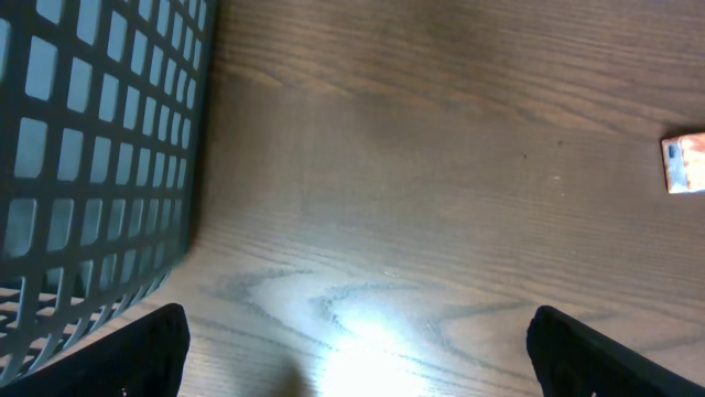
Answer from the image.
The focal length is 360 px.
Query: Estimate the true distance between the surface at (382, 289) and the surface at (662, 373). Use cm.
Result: About 31.1 centimeters, straight-line.
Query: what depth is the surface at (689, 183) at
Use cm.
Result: Close to 33.9 centimeters.
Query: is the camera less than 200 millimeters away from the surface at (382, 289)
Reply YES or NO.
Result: NO.
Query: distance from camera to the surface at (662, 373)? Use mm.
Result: 60 millimeters.
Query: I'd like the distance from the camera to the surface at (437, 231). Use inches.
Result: About 14.3 inches.
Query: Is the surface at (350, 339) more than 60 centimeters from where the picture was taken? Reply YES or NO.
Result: NO.
